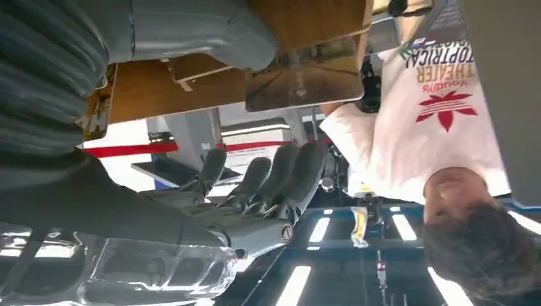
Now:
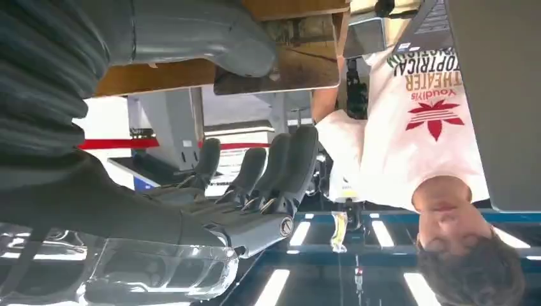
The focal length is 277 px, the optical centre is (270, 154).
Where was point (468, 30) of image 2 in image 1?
[483, 27]
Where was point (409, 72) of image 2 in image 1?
[421, 63]
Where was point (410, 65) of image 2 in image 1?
[422, 56]
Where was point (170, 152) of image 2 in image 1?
[189, 155]
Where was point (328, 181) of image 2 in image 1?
[347, 177]
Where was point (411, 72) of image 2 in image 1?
[423, 63]
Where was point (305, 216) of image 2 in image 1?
[324, 212]
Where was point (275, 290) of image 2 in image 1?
[297, 285]
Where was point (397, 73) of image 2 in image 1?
[409, 65]
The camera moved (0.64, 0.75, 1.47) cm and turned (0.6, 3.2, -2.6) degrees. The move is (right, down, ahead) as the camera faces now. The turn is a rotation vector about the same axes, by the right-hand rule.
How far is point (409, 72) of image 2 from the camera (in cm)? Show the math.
Same point in image 1: (421, 63)
Lens distortion: small
Corrected for the turn = (421, 63) rotated by (-0.6, -3.2, 2.6) degrees = (405, 75)
Shift in x = 405 - 409 = -4 px, too small to triangulate
Estimated depth ≈ 65.5 cm
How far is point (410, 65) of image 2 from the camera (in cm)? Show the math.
Same point in image 1: (422, 56)
Lens distortion: small
Corrected for the turn = (422, 56) rotated by (-0.6, -3.2, 2.6) degrees = (406, 68)
Shift in x = 406 - 410 = -4 px, too small to triangulate
Estimated depth ≈ 65.4 cm
